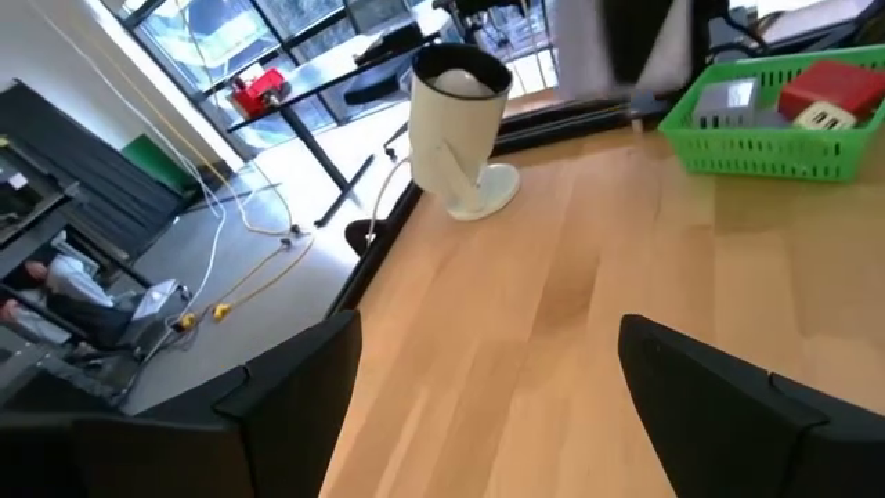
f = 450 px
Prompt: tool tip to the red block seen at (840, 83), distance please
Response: 41.0 cm.

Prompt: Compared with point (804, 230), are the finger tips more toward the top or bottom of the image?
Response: Bottom.

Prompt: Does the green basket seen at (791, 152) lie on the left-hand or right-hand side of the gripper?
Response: Right.

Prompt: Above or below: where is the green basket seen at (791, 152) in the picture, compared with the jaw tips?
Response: Above.

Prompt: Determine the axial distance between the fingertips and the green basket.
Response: 26.1 cm.

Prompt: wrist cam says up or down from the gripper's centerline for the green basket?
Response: Up.

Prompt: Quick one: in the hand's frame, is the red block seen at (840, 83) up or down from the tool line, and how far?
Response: 6.2 cm up.

